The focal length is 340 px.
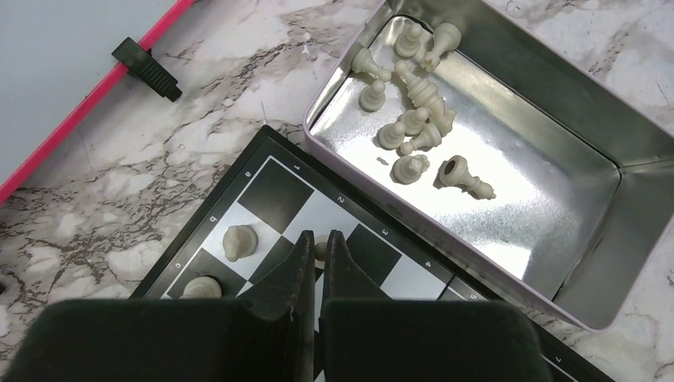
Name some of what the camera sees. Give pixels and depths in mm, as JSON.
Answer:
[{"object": "silver tin", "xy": [509, 192], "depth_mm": 223}]

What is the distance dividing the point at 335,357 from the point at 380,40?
0.221 m

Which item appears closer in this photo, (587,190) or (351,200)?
(351,200)

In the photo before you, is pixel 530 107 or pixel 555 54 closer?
pixel 555 54

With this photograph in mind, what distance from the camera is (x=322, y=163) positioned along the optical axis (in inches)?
7.93

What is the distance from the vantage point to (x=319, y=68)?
0.222 meters

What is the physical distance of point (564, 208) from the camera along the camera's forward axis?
22.5 cm

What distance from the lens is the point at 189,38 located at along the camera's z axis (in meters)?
0.216

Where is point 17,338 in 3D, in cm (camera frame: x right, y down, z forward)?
(-18.5, 8.2, 19.6)

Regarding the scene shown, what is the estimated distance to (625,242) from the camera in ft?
0.646

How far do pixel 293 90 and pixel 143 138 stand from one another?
0.318 ft

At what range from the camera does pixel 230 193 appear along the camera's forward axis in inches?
7.66

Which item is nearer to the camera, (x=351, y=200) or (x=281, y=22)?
(x=351, y=200)

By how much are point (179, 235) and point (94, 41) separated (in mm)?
107

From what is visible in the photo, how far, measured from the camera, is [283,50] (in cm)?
22.0

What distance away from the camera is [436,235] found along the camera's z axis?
7.60 inches

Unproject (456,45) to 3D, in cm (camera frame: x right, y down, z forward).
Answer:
(7.4, -9.4, 21.7)
